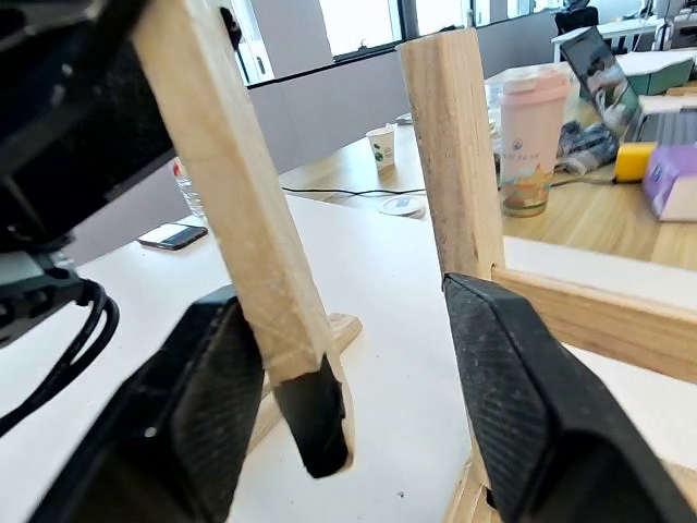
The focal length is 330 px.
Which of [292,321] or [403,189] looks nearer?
[292,321]

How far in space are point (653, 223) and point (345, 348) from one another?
0.41 m

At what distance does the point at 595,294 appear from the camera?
123 millimetres

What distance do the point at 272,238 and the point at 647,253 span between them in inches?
17.96

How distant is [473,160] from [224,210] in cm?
9.9

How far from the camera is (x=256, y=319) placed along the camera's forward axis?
0.07 m

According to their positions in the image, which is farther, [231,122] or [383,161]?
[383,161]

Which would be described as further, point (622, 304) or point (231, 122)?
point (622, 304)

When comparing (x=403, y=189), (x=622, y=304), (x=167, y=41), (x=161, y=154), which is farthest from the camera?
(x=403, y=189)

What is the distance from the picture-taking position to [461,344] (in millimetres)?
88

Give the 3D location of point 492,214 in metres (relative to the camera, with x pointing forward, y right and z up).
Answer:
(0.142, 0.059, 0.026)

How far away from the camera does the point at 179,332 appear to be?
2.54 inches

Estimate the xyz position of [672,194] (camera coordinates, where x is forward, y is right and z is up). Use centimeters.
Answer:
(37.8, 36.7, 9.1)

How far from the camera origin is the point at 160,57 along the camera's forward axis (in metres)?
0.06

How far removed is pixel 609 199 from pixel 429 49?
1.624ft

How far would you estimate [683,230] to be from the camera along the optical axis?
1.269 feet

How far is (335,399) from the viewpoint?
7.4 centimetres

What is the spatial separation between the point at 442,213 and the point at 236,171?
0.294ft

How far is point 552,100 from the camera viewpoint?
1.319 feet

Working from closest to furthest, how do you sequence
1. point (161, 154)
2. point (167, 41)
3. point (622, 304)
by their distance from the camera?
point (167, 41)
point (161, 154)
point (622, 304)

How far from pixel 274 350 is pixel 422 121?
10.1cm

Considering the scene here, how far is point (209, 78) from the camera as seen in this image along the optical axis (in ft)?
0.20

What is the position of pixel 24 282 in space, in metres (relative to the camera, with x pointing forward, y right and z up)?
(0.093, -0.094, -0.003)
